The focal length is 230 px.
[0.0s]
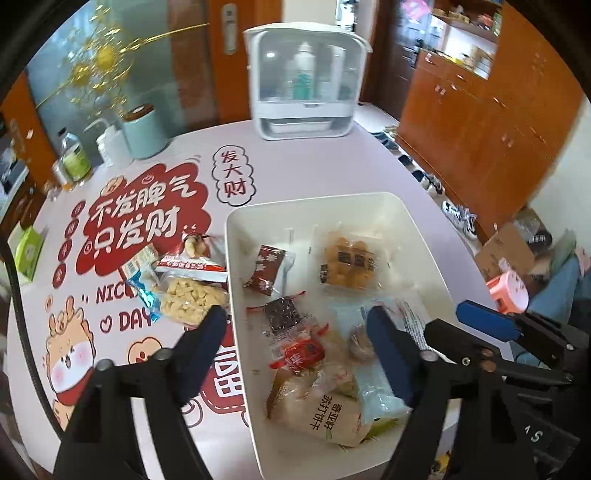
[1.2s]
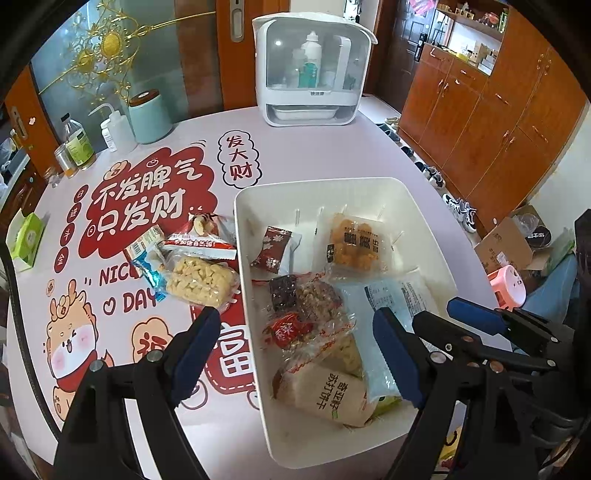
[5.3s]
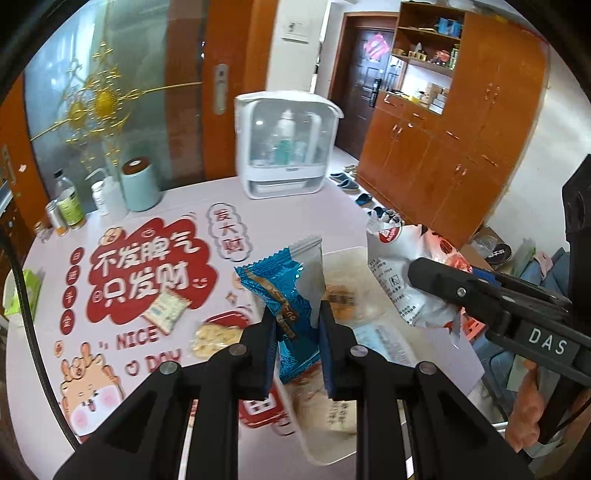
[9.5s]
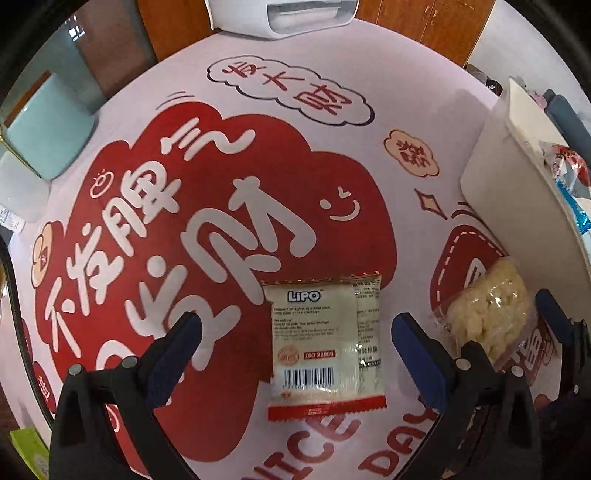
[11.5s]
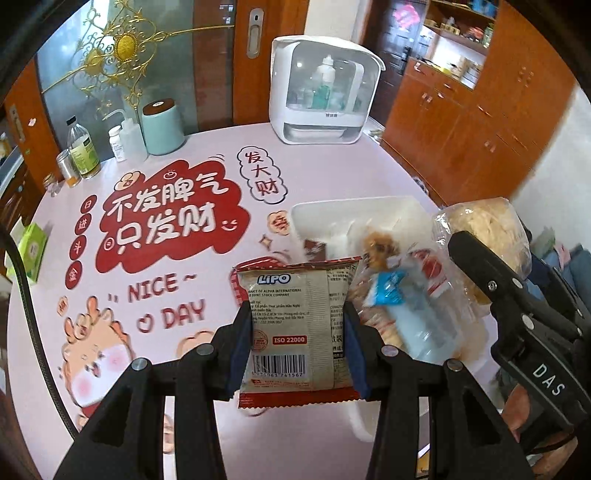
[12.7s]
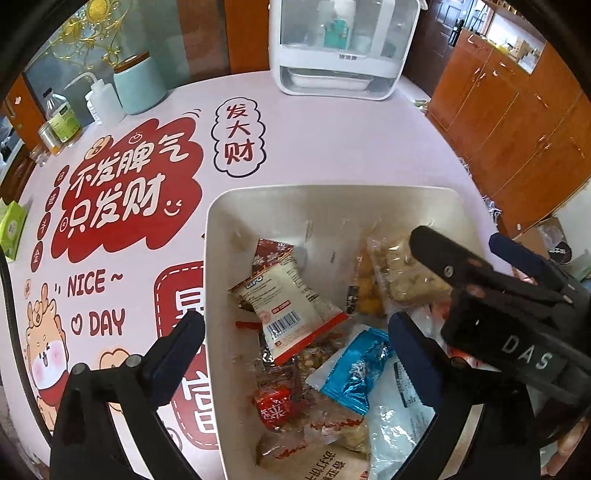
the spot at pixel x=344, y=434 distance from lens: 0.129 meters
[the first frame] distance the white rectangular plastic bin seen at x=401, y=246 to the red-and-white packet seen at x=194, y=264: 0.278 meters
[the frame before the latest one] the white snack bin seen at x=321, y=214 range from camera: 0.339 meters
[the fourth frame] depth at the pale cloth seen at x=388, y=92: 0.193 meters
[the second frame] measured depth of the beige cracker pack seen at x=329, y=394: 0.212 meters
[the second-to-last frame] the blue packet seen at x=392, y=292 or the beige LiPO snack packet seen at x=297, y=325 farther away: the blue packet
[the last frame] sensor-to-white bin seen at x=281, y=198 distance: 0.180 meters
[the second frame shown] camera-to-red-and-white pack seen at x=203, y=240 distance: 0.254 meters
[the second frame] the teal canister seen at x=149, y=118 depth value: 0.409 meters
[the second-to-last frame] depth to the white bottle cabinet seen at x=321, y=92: 0.459 meters
